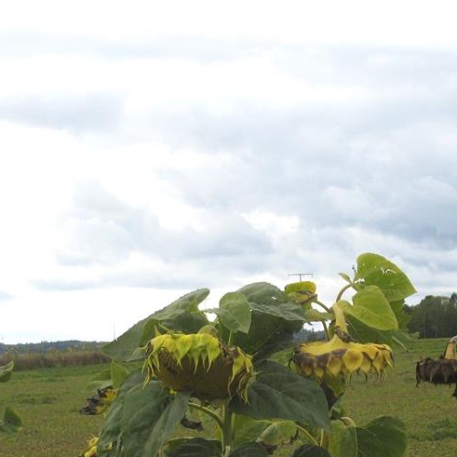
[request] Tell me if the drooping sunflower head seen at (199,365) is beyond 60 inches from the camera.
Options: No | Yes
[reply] Yes
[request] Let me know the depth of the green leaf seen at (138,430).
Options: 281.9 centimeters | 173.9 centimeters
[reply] 281.9 centimeters
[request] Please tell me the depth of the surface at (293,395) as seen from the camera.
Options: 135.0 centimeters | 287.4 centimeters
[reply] 287.4 centimeters
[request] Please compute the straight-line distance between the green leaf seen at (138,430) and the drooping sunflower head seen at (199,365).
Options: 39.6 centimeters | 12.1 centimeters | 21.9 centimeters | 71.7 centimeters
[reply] 21.9 centimeters
